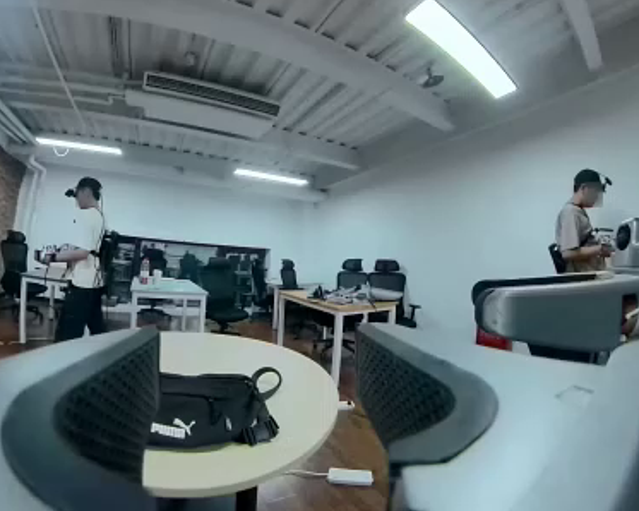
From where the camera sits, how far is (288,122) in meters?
3.249

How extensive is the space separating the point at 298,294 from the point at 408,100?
2.473 meters

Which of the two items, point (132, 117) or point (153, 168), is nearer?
point (132, 117)

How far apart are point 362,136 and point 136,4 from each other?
11.125ft

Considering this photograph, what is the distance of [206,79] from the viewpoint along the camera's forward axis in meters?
2.162

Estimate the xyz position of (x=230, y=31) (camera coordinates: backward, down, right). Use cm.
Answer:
(-130.5, -155.4, -56.6)

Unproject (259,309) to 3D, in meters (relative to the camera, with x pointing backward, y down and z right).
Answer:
(-4.914, 1.059, -1.118)

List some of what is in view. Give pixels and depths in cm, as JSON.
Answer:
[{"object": "bag", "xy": [201, 414], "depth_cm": 55.5}]

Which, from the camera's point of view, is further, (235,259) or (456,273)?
(235,259)

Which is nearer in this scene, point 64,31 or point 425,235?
point 64,31

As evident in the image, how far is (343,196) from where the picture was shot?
186.52 inches

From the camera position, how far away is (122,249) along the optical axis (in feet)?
12.636

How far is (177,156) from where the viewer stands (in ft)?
12.491

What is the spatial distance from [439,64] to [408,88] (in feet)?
1.287

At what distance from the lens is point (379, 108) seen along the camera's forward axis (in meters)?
2.942

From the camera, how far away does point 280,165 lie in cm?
479.4

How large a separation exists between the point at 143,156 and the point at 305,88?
2999 millimetres

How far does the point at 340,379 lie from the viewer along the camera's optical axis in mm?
2715
